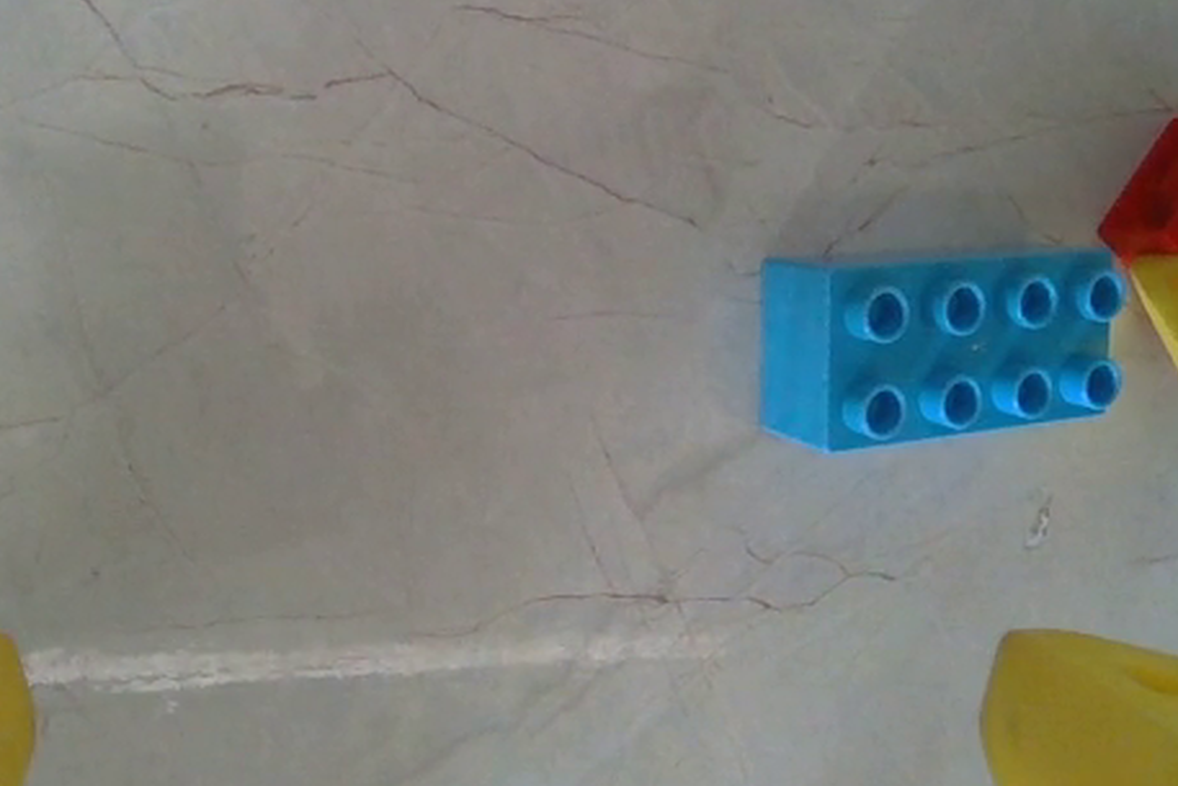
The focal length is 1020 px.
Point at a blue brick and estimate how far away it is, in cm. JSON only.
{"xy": [882, 351], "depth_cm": 16.9}
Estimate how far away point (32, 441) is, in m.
0.145
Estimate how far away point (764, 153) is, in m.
0.179
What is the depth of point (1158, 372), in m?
0.218
